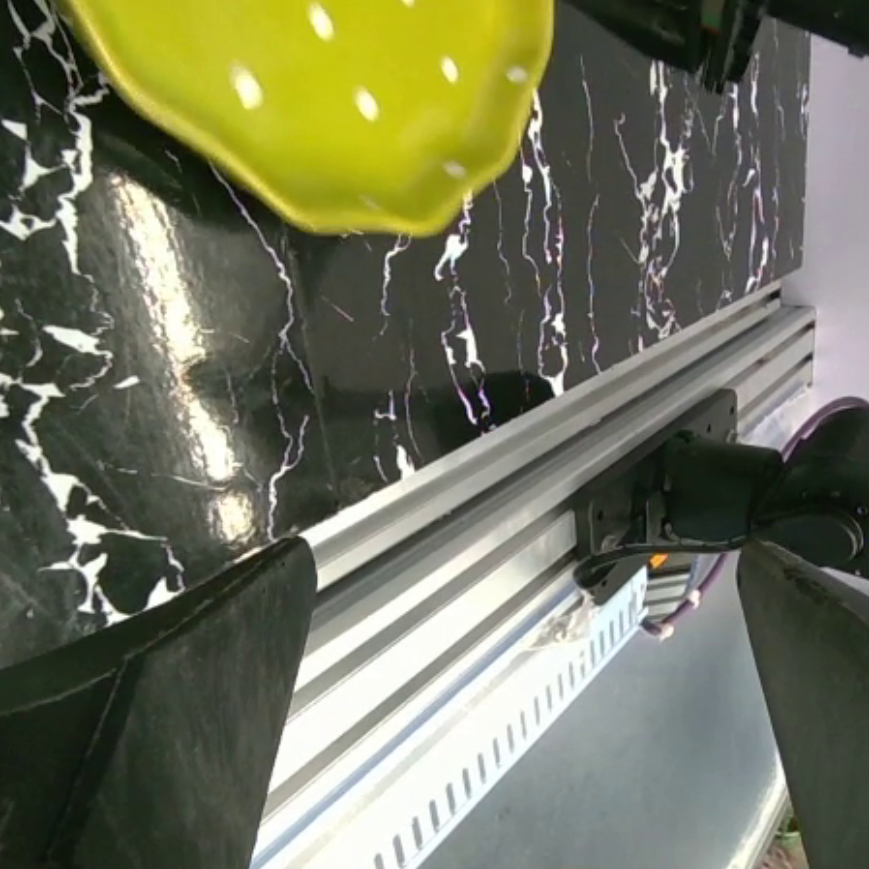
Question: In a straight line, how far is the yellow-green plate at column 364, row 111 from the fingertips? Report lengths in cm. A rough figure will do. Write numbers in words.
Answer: Seventeen centimetres.

